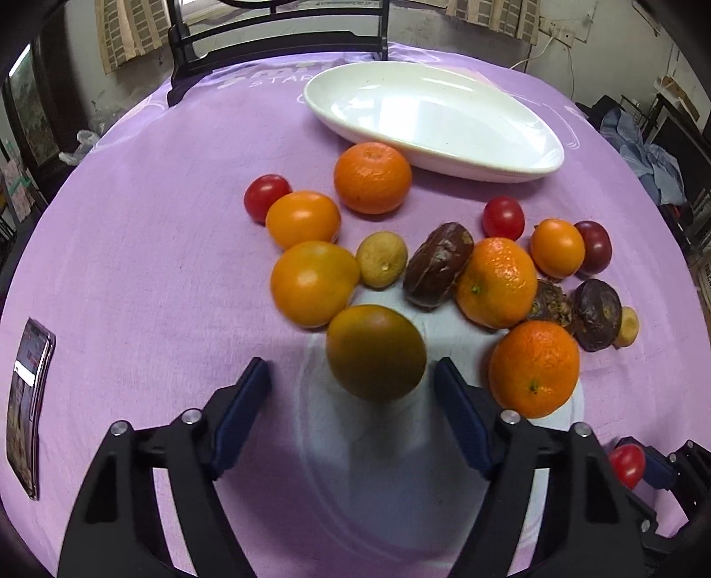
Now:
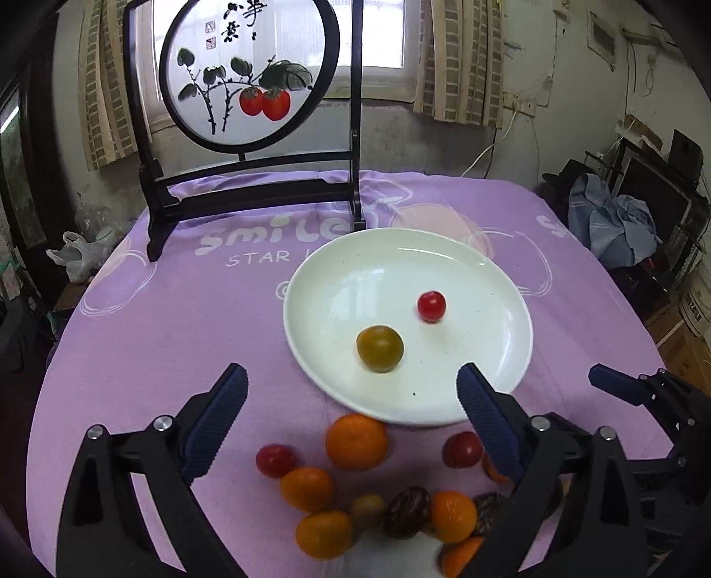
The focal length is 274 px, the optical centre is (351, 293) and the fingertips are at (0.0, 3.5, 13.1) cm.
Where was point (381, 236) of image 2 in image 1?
[407, 68]
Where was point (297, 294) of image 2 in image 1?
[320, 84]
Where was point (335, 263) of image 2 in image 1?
[360, 78]
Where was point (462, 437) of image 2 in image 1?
[498, 200]
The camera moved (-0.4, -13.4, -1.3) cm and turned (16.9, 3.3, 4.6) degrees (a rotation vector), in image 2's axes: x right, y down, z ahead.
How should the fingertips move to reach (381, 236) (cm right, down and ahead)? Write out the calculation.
Match in image 1: (407, 68)
Lens distortion: too large to triangulate
Estimated depth ~ 34.8 cm
Right of the camera ~ 4.0 cm
Down from the camera ~ -7.4 cm
From the fingertips = (right, down, depth) - fingertips = (4.0, -7.4, 34.8) - (0.0, 3.5, 13.1) = (4.0, -10.9, 21.7) cm
Between the fingers? no
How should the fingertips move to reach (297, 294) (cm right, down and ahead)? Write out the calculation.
Match in image 1: (320, 84)
Lens distortion: too large to triangulate
Estimated depth ~ 27.6 cm
Right of the camera = (x - centre x) * depth / focal length = (297 - 351) * 27.6 / 274 = -5.4 cm
Down from the camera = (y - centre y) * depth / focal length = (294 - 293) * 27.6 / 274 = 0.1 cm
From the fingertips = (right, down, depth) - fingertips = (-5.4, 0.1, 27.6) - (0.0, 3.5, 13.1) = (-5.4, -3.4, 14.5) cm
Between the fingers? no
